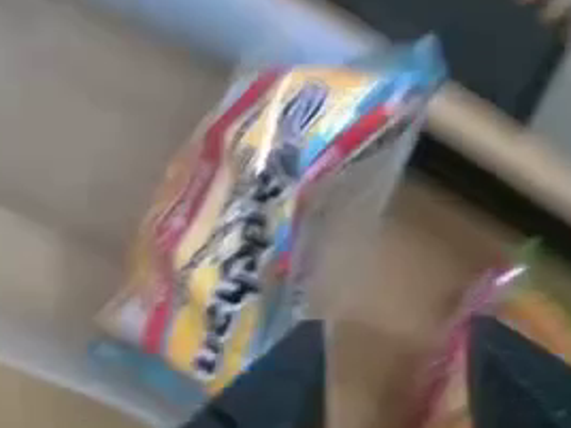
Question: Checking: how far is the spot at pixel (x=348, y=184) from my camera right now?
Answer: Around 20.9 centimeters.

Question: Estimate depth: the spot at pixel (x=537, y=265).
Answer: Around 32.1 centimeters.

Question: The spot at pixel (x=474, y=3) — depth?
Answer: Around 33.3 centimeters.

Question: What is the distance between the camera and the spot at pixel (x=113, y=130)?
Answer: Around 28.5 centimeters.

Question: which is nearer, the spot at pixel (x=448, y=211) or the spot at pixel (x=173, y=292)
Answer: The spot at pixel (x=173, y=292).

